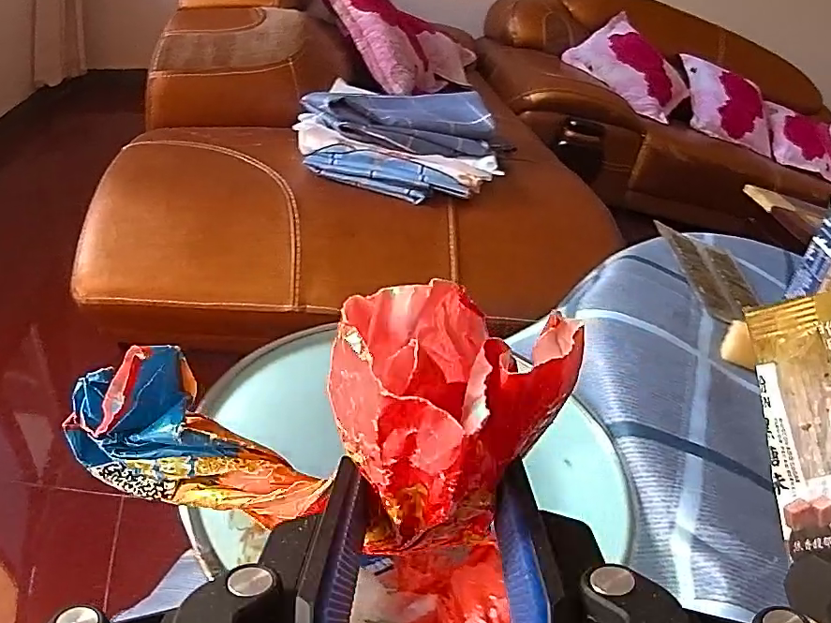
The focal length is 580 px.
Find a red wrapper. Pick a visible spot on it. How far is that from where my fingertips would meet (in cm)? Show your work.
Where the fingertips would meet: pixel (427, 482), depth: about 13.1 cm
Red wrapper: pixel (435, 407), depth: about 8.8 cm
Ahead = object depth - fingertip depth = 8.8 - 13.1 = -4.3 cm
Right of the fingertips: about 0.1 cm
Down from the fingertips: about -2.3 cm
Total distance = sqrt(ahead^2 + right^2 + down^2) = sqrt((-4.3)^2 + 0.1^2 + (-2.3)^2) = 4.9 cm
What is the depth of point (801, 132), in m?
2.258
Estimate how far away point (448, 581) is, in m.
0.302
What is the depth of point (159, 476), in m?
0.118
